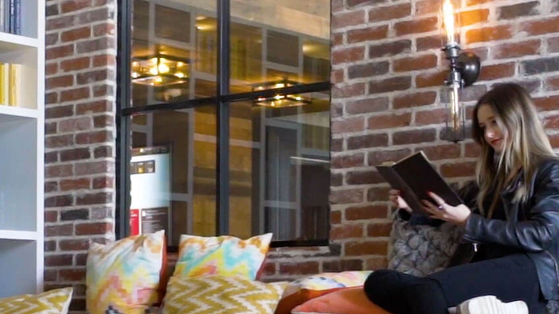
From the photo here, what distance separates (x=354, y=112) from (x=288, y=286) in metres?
0.89

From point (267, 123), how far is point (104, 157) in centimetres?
90

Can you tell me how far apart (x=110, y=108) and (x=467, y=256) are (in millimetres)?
2403

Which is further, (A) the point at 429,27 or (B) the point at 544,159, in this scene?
(A) the point at 429,27

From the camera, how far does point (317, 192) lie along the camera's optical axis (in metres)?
5.49

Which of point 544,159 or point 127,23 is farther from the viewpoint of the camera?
point 127,23

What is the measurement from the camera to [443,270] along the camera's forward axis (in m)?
4.01

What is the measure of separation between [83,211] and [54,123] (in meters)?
0.49

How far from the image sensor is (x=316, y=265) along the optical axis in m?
5.37

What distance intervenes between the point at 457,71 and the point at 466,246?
2.61 feet

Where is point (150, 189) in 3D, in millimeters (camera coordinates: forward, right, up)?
(6117, -607, -153)

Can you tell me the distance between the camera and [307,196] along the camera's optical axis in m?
5.52

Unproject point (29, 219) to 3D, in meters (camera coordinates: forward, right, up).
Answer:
(6.25, -1.20, -0.30)

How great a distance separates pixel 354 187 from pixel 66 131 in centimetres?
173

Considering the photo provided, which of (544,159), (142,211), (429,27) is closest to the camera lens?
(544,159)

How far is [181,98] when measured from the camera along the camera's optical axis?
6.02 metres

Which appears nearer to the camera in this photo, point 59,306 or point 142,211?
point 59,306

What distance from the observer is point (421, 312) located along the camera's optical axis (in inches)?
151

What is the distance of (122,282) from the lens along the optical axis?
17.7 ft

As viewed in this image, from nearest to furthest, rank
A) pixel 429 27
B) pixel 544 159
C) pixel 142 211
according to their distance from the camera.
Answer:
pixel 544 159 → pixel 429 27 → pixel 142 211

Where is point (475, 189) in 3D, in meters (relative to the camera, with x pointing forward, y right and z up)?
(4.49, 0.68, -0.11)

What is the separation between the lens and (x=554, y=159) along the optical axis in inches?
166

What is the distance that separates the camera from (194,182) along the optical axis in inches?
233
